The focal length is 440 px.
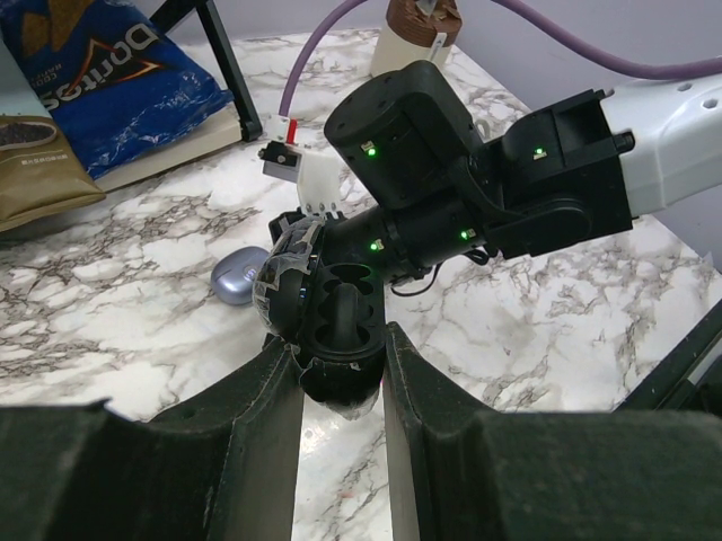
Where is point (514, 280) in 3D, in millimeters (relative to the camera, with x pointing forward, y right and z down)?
(521, 178, 5)

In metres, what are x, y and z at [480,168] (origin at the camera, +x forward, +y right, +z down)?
(0.255, 0.067, -0.062)

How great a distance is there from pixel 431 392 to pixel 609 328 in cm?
51.2

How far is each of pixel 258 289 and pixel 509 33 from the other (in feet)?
2.905

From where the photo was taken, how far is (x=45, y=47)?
18.04 inches

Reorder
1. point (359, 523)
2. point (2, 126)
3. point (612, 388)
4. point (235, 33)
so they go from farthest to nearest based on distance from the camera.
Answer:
1. point (235, 33)
2. point (612, 388)
3. point (2, 126)
4. point (359, 523)

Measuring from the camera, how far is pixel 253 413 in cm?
7.4

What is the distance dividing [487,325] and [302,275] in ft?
1.288

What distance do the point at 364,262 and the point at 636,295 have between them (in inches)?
17.08

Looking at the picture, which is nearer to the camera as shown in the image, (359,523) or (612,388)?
(359,523)

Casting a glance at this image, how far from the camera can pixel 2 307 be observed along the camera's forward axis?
351 mm

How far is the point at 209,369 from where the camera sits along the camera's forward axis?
1.202ft

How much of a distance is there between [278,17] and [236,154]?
1.038ft

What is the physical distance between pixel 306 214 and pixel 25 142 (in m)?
0.257

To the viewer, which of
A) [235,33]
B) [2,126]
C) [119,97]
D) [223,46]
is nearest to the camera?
[2,126]

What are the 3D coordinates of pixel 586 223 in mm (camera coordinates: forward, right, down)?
(236, 119, -28)

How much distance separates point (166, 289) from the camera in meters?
0.398

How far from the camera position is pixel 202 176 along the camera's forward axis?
0.489 metres

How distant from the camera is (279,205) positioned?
19.40 inches

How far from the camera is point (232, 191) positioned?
19.17 inches

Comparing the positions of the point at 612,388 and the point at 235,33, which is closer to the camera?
the point at 612,388

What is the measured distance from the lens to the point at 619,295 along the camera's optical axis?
1.815 ft

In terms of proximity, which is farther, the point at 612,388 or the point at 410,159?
the point at 612,388
